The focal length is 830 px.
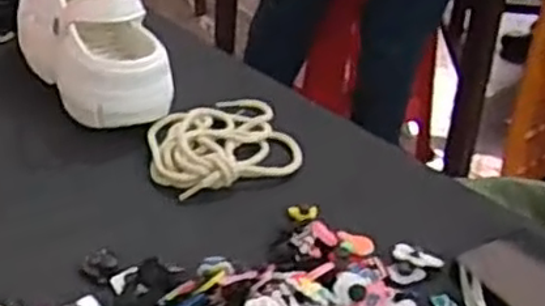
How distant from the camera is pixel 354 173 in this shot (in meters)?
0.768

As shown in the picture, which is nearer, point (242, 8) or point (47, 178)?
point (47, 178)

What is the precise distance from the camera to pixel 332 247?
1.951 ft

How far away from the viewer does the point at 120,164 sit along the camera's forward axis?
0.668 m

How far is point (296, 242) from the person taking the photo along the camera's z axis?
59.5 cm

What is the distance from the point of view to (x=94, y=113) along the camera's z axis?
0.699m

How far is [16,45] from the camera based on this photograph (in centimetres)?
83.7

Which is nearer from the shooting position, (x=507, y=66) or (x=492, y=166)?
(x=492, y=166)

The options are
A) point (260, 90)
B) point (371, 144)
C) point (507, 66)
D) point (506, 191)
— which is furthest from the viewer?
point (507, 66)

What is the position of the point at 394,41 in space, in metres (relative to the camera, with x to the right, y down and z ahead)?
(0.260, -0.240, 1.810)

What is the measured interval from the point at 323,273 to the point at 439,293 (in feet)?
0.282

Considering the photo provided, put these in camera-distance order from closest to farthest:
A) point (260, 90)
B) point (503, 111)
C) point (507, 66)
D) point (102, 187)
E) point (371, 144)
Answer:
point (102, 187), point (371, 144), point (260, 90), point (503, 111), point (507, 66)

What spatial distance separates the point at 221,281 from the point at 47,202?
0.649 ft

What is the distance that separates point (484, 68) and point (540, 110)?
0.529 ft

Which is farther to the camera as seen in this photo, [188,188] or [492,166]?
[492,166]

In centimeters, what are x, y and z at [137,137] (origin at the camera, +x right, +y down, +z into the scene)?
(-11.6, -1.3, 71.4)

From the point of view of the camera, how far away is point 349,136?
785 mm

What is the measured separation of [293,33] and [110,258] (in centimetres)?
146.1

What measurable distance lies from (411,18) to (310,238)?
124.5cm

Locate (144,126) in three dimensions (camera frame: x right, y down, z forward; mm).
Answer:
(-113, -24, 730)

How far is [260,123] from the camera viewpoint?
0.741m

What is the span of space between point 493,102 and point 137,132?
1.505m

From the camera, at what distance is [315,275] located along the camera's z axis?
540mm
